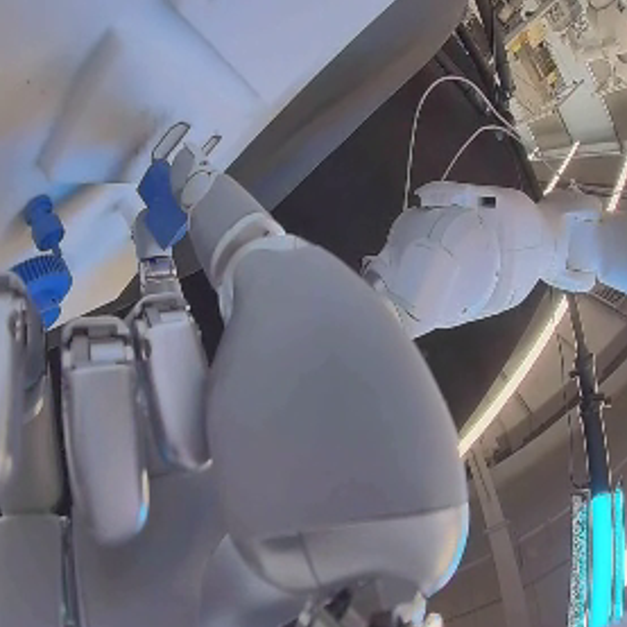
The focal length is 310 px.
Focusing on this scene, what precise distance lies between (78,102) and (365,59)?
10.41 inches

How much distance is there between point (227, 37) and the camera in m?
0.093

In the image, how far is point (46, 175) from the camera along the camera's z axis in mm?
74

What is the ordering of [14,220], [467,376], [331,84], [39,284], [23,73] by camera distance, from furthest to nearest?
1. [467,376]
2. [331,84]
3. [39,284]
4. [14,220]
5. [23,73]

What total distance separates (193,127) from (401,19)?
22.1 centimetres

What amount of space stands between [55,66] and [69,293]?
0.171 meters

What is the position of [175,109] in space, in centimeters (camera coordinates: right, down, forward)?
(-5.6, -7.0, 10.8)

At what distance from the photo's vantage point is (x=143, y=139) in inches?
4.12

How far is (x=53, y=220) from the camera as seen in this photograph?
87 mm

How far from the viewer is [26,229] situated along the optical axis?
0.292 ft

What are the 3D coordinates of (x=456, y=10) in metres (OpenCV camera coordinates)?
(0.226, -0.325, 0.335)

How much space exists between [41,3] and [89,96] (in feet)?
0.108

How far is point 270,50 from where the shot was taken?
12.4 cm

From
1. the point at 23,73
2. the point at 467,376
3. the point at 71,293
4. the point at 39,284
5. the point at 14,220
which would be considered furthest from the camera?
the point at 467,376

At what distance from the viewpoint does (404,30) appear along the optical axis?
10.15 inches

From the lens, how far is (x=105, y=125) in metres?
0.081

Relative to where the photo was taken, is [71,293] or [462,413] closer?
[71,293]

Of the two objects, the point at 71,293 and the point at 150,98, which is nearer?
the point at 150,98

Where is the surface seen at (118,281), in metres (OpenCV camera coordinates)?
(-0.182, -0.023, 0.247)

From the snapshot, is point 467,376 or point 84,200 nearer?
point 84,200

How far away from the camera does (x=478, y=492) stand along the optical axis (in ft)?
7.563

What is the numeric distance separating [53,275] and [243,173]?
0.644 feet

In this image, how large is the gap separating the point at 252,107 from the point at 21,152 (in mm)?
135
